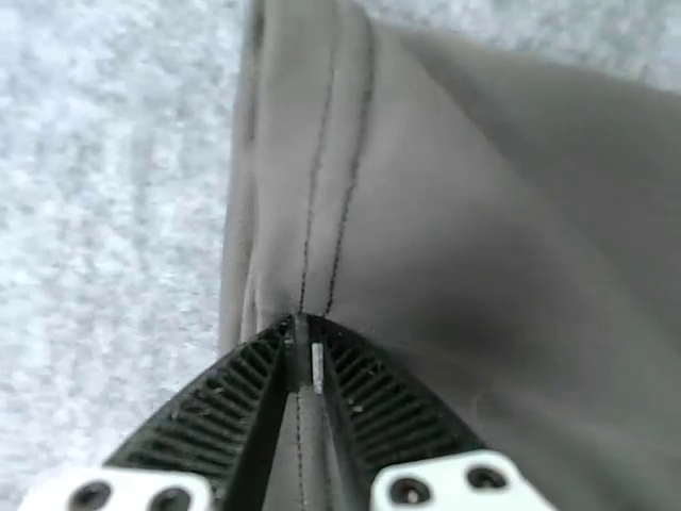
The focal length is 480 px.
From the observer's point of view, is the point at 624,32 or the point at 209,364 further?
the point at 209,364

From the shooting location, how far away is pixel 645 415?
0.403ft

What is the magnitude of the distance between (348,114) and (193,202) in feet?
0.131

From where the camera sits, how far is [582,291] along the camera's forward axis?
0.369 ft

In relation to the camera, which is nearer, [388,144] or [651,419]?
[388,144]

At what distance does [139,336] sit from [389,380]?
0.064 meters

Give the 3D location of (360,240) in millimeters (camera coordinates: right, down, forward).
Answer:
(7, -2, 109)

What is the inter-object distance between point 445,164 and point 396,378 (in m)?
0.046

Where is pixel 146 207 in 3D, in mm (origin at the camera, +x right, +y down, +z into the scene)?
(-41, -10, 110)

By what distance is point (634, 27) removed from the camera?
3.93 inches

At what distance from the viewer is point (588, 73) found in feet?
0.326

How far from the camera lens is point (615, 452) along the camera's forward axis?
0.127 metres

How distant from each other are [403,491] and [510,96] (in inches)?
3.02

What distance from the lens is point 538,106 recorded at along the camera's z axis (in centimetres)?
10.0

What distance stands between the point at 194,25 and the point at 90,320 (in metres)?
0.073

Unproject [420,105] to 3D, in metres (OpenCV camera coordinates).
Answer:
(0.019, -0.029, 0.099)

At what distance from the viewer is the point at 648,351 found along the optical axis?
0.384 feet

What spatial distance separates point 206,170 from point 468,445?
7.6 centimetres

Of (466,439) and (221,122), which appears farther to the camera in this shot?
(221,122)

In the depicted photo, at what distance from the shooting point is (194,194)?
10.9 centimetres

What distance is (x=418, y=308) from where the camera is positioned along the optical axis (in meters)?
0.116
